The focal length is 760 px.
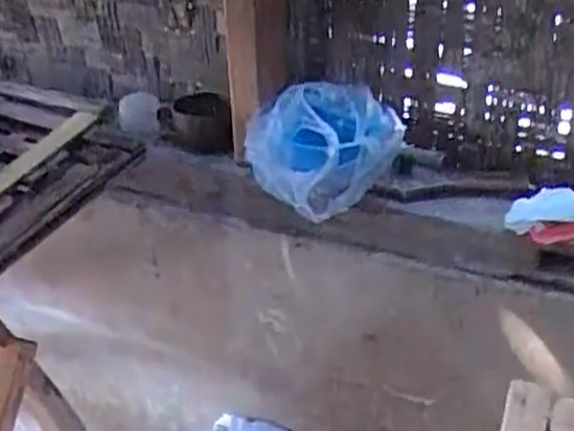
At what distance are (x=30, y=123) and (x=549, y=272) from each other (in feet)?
1.924

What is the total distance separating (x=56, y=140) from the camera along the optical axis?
741 millimetres

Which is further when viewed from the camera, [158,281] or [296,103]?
[158,281]

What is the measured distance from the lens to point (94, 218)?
3.794ft

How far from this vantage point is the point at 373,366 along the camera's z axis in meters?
1.055

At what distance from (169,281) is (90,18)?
15.67 inches

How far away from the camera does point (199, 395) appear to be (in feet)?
4.057

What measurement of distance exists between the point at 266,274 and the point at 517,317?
33.7 centimetres

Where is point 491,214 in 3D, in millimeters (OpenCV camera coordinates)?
(241, -1, 891)

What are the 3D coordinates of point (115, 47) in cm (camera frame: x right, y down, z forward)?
(-23.9, -23.4, 107.2)

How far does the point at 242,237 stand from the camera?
103.4 cm

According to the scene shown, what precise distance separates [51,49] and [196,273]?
0.387m

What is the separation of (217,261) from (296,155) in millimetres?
256

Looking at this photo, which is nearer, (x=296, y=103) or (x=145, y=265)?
(x=296, y=103)

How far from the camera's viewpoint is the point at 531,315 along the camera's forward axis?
35.48 inches

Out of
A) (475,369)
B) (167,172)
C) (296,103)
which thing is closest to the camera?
(296,103)

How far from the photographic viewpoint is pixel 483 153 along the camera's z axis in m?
0.961

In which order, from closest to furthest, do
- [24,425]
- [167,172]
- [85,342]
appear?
[167,172] → [85,342] → [24,425]

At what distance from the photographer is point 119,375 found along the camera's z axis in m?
1.285

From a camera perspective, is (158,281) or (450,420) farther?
(158,281)

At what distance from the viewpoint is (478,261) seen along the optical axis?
0.910 m

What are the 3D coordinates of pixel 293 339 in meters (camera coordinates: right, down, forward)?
(0.009, 0.177, 1.091)

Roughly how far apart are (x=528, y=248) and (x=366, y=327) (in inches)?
9.90
